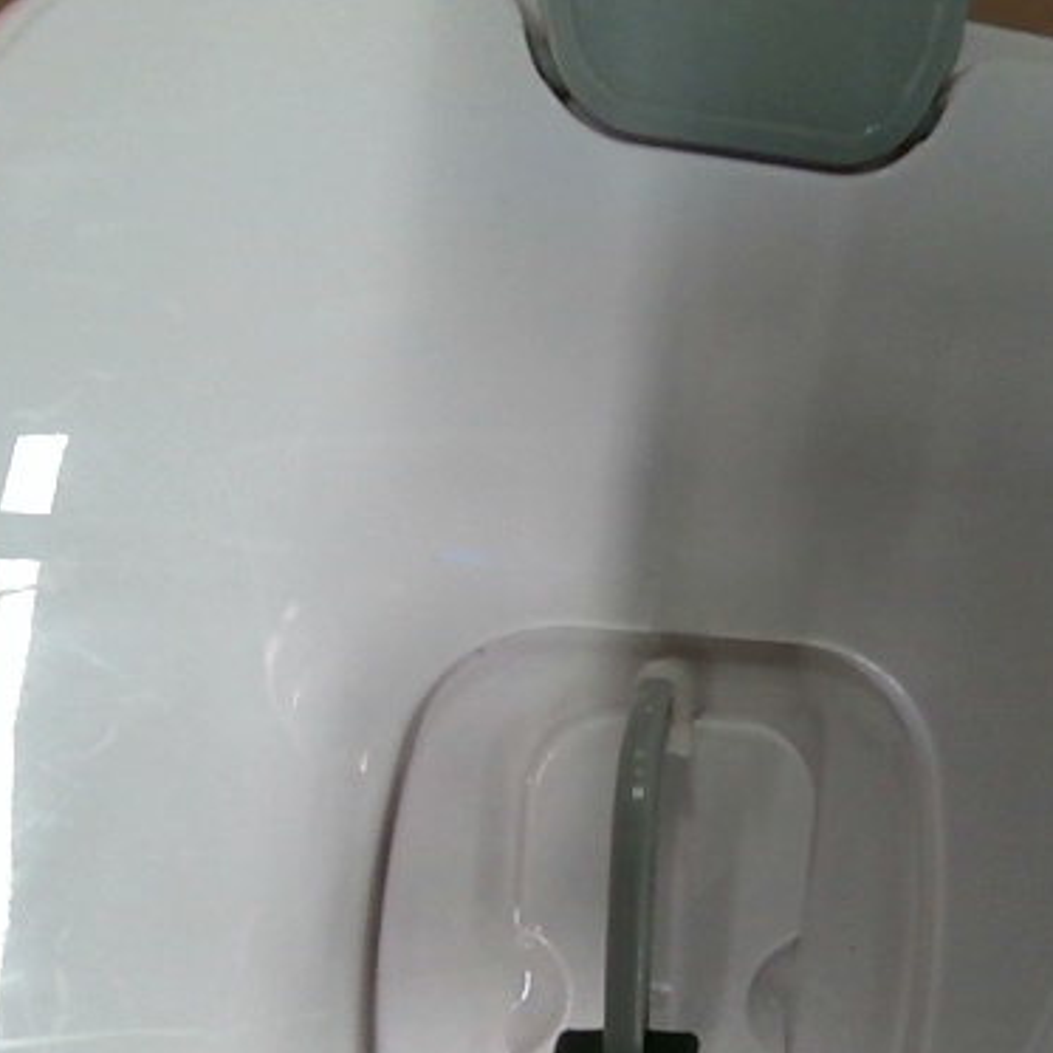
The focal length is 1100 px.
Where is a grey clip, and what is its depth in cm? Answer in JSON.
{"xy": [741, 69], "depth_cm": 17.9}
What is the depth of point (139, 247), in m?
0.169
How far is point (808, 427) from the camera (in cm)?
19.7
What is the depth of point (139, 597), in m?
0.177
